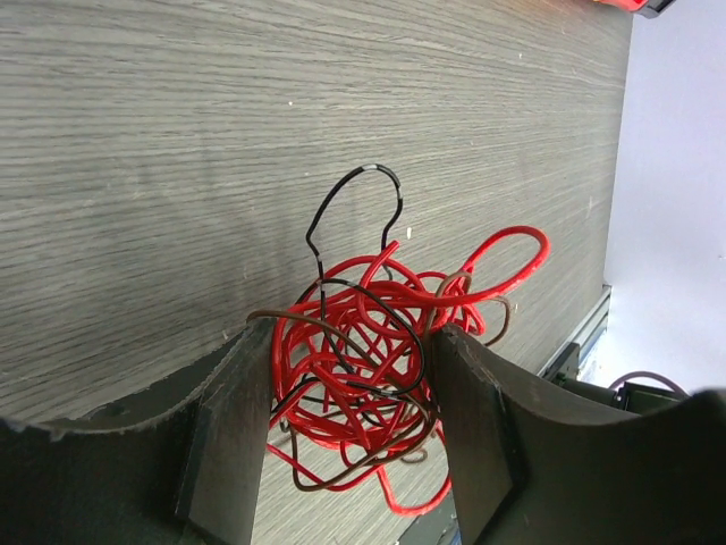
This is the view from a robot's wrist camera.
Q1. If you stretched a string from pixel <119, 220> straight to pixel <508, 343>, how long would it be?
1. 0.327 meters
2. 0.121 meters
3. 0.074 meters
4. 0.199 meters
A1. 1

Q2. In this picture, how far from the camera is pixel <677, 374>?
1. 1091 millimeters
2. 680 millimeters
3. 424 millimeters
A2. 2

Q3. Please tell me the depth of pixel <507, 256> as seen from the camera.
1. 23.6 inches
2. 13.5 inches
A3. 2

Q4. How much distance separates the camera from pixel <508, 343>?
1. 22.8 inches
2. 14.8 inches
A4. 2

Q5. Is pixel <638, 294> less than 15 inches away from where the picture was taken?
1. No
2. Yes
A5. 1

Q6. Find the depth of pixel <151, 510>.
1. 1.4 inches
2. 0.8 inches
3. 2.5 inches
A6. 3

